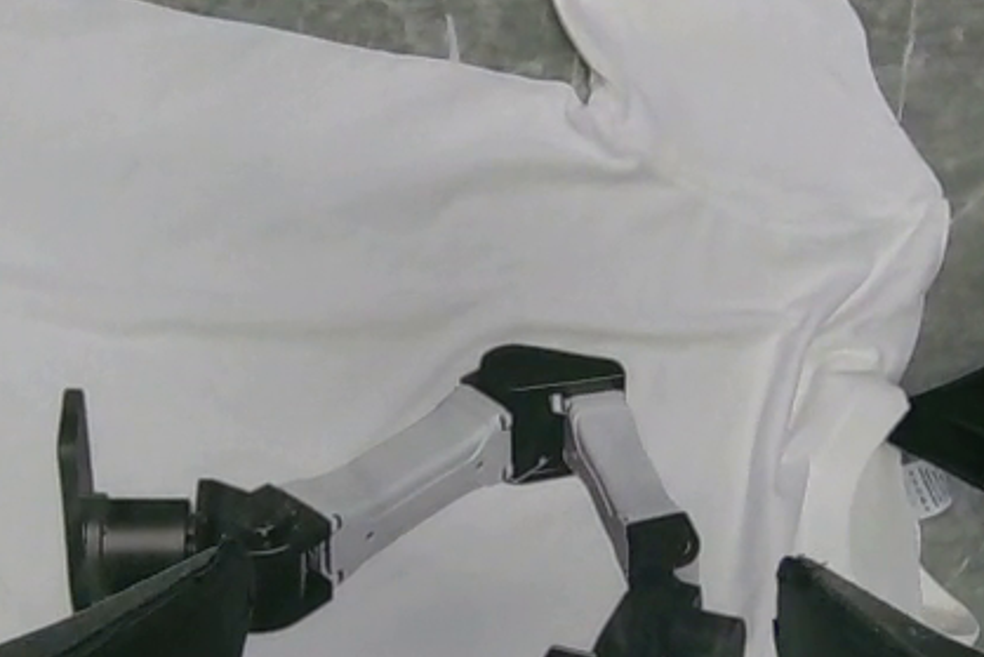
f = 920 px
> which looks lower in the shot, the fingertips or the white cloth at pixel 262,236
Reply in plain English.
The fingertips are lower in the shot.
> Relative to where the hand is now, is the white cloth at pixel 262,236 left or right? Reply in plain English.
My answer: left.
